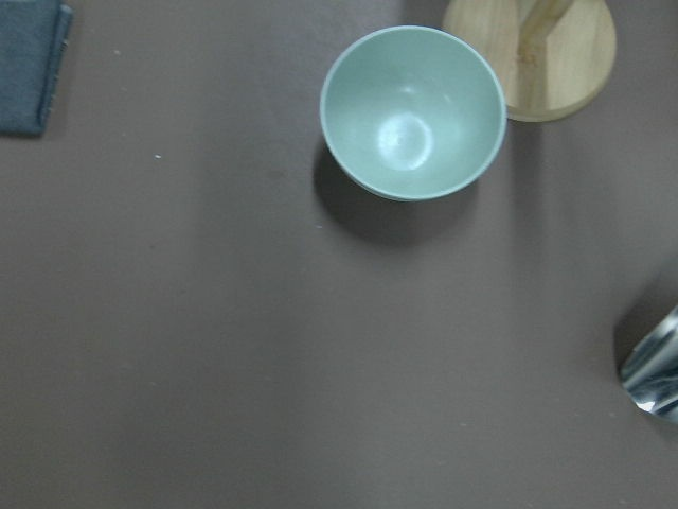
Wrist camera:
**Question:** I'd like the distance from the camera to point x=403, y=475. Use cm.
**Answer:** 36.2 cm

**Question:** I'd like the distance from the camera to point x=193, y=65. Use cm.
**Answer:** 41.4 cm

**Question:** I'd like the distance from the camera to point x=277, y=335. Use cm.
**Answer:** 37.7 cm

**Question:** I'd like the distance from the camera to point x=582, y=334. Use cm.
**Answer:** 38.3 cm

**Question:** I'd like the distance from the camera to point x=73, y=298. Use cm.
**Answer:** 37.8 cm

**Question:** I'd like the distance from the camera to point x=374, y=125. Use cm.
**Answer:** 39.8 cm

